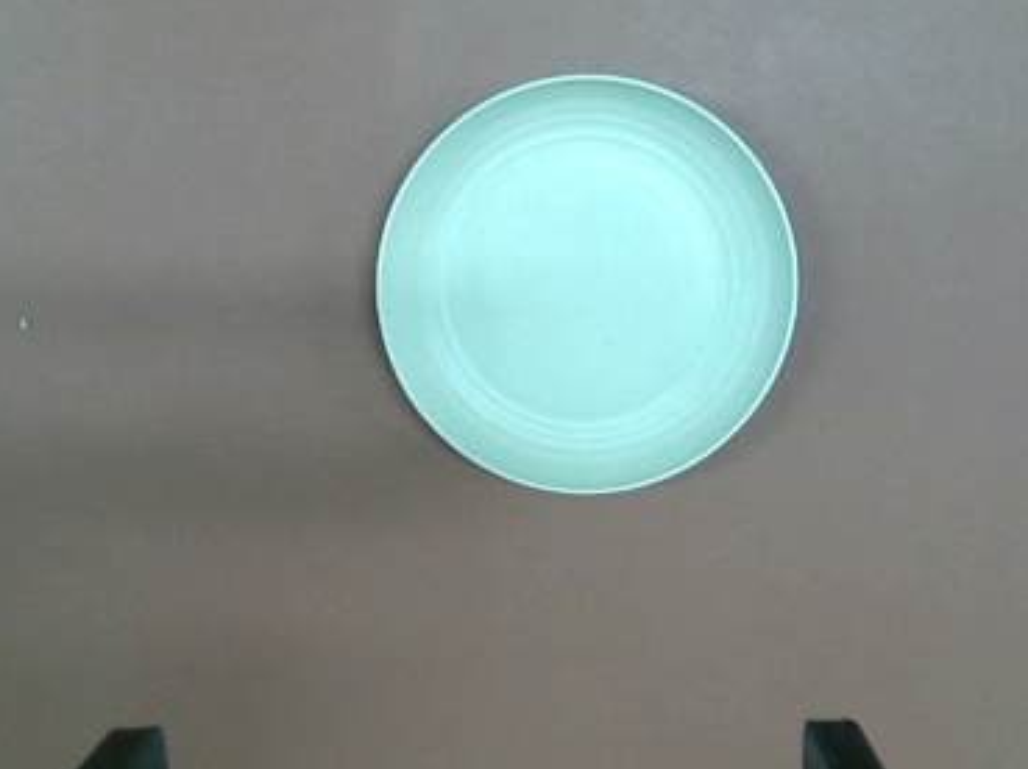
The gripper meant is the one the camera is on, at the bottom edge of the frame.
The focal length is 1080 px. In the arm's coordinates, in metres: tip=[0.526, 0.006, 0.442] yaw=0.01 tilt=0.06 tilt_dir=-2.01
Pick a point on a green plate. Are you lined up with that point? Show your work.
Green plate: at (589, 285)
Going straight down, the gripper lands at: (551, 325)
Offset right in the picture: about 0.021 m
Offset up in the picture: about 0.021 m
Picture right, in the arm's axes = (cos(yaw), sin(yaw)) = (cos(0.01), sin(0.01)) = (1.000, 0.010)
Picture up, in the arm's axes = (-sin(yaw), cos(yaw)) = (-0.010, 1.000)
Move = offset right * picture right + offset up * picture up = 0.021 * (1.000, 0.010) + 0.021 * (-0.010, 1.000) = (0.021, 0.021) m
New position = tip + move = (0.526, 0.006) + (0.021, 0.021) = (0.547, 0.027) m
Length of the move = sqrt(0.021^2 + 0.021^2) = 0.030 m
Lined up (within 0.02 m)? 0.030 >= 0.02, so no
